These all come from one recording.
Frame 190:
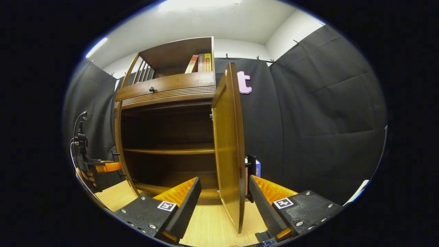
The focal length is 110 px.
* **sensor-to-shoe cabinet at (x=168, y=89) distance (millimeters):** 436
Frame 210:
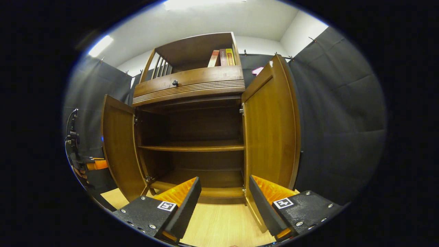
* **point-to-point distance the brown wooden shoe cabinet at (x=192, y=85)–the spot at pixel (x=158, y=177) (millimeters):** 744
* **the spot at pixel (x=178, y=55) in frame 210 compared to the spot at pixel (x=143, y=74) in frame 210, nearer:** spot at pixel (x=143, y=74) in frame 210
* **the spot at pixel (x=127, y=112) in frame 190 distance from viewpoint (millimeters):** 455
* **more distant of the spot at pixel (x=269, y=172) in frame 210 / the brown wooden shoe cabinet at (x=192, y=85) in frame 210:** brown wooden shoe cabinet at (x=192, y=85) in frame 210
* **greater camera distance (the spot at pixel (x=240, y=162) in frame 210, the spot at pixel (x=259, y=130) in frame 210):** spot at pixel (x=240, y=162) in frame 210
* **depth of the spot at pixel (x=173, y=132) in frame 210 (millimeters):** 865
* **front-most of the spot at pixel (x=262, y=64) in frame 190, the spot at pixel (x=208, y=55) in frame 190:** spot at pixel (x=208, y=55) in frame 190
